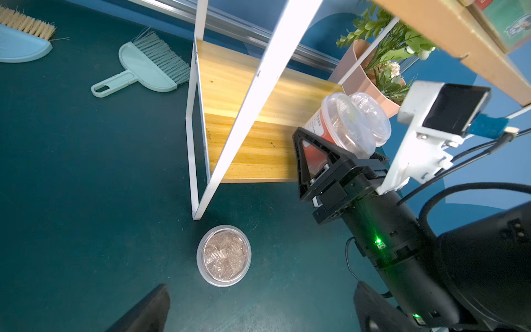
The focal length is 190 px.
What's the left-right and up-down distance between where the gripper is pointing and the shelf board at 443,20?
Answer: 3.3 inches right and 4.4 inches up
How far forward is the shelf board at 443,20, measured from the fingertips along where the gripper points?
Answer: Roughly 1.8 inches
